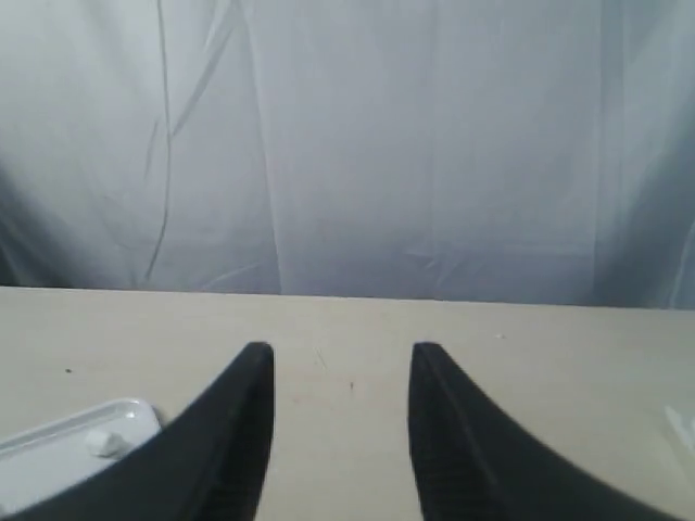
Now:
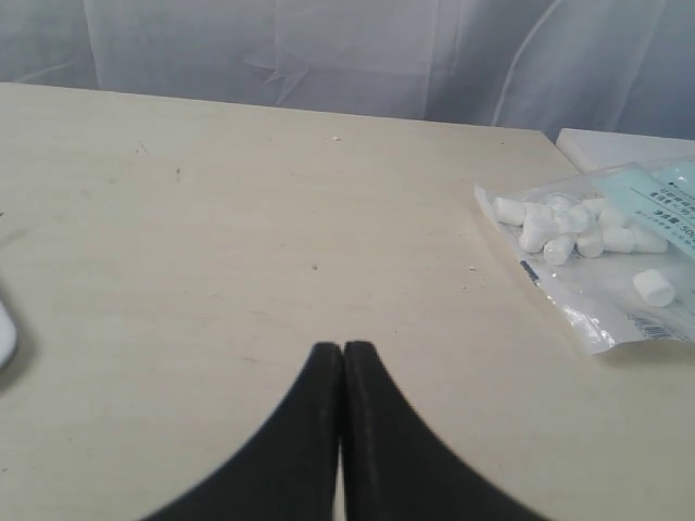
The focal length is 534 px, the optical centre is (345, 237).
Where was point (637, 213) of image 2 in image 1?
out of view
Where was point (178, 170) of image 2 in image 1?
[352, 384]
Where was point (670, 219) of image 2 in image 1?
out of view
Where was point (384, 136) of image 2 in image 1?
[552, 331]
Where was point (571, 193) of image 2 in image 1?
out of view
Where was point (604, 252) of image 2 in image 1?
out of view
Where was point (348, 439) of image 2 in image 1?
on the gripper
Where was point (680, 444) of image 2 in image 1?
out of view
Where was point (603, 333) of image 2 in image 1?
out of view
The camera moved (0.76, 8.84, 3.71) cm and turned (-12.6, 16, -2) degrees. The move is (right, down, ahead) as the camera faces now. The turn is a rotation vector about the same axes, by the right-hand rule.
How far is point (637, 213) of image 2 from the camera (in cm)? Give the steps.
In image 1: out of view, so can't triangulate
Estimated depth ≈ 45.1 cm
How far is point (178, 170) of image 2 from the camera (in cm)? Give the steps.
In image 1: (352, 384)
Lens distortion: small
With the camera's turn undone = (352, 384) rotated by (12.6, -16, 2) degrees = (198, 263)
Shift in y = 263 - 170 = 93 px
Pixels from centre = 263 - 237 = 26 px
Depth = (focal length · move down - pixels from centre · move ahead) / shift = (534 · 8.84 - 26 · 3.71) / 93 = (4720.56 - 96.46) / 93 = 4624.1 / 93 = 49.7 cm
